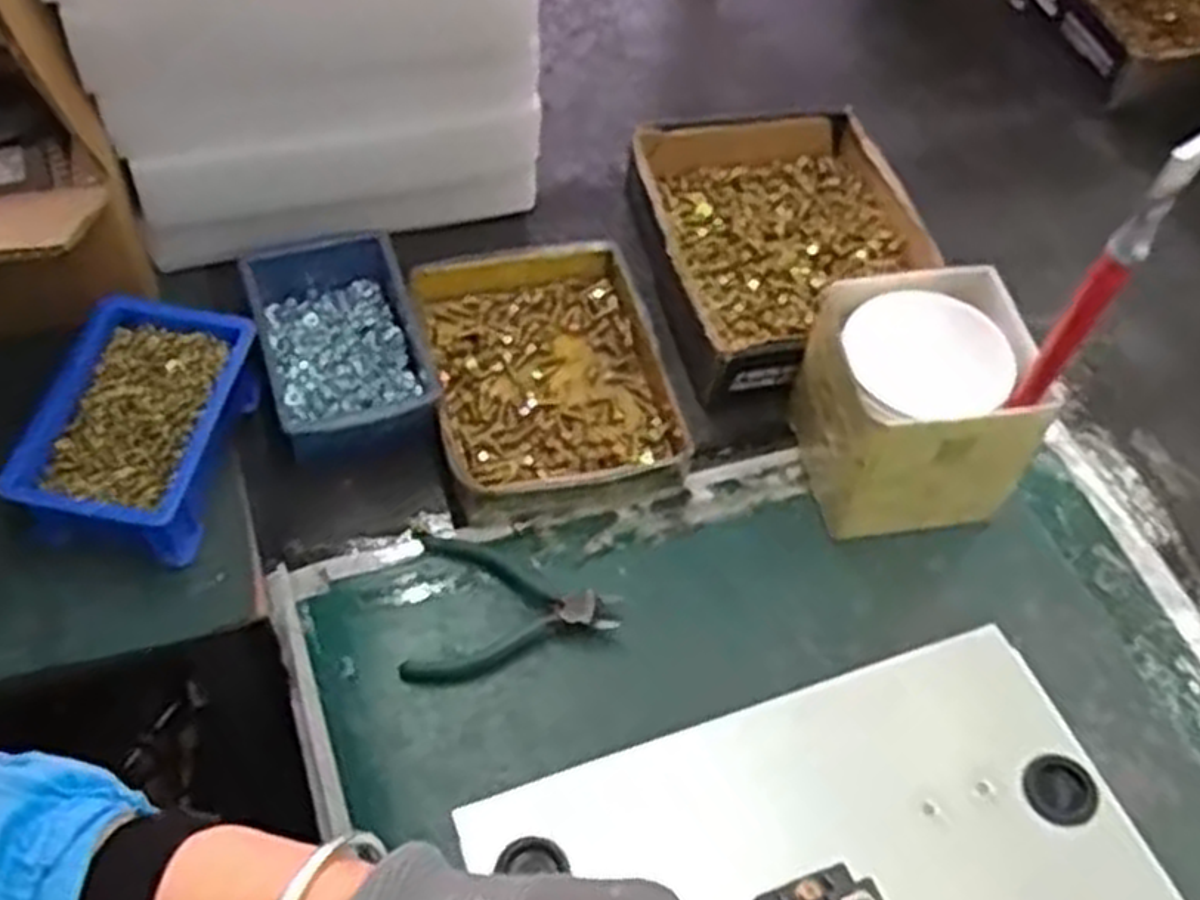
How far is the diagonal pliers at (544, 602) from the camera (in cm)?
61.6
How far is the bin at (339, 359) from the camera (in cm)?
69.6
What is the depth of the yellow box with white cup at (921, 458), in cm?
65.5
